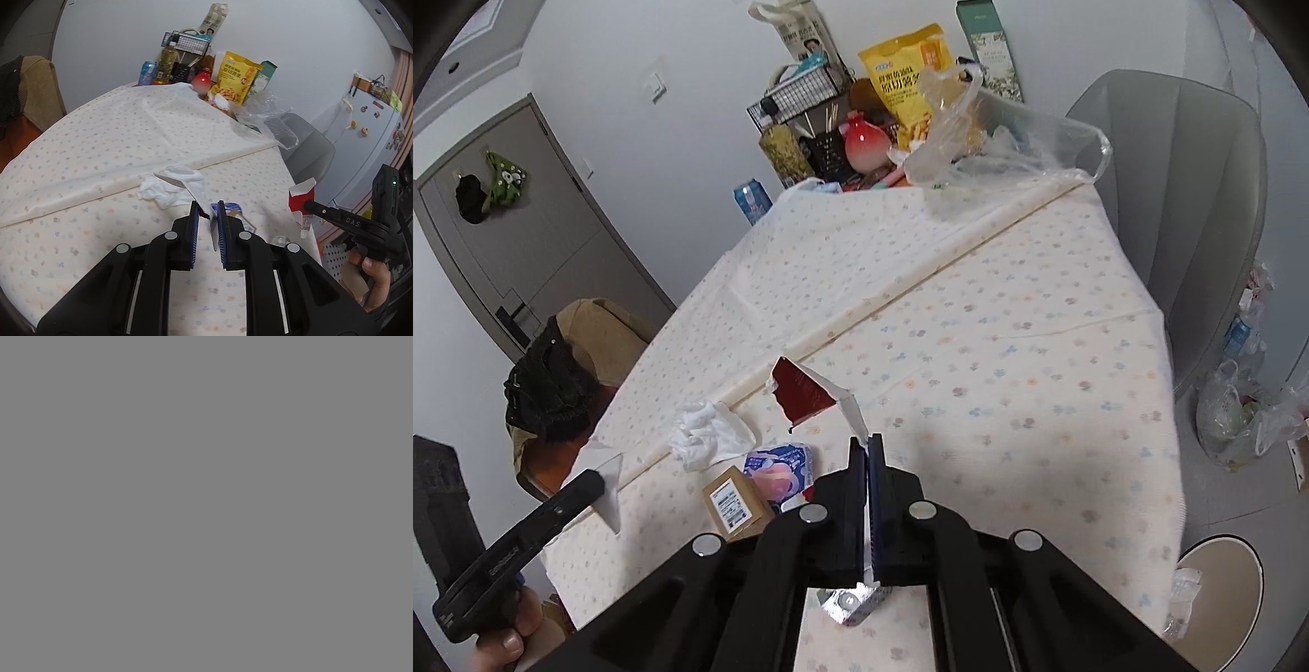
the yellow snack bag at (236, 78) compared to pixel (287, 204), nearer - pixel (287, 204)
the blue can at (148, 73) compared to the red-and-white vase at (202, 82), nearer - the blue can
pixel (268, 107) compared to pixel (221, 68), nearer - pixel (268, 107)
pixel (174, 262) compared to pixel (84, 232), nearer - pixel (174, 262)
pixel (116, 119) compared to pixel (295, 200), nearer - pixel (295, 200)
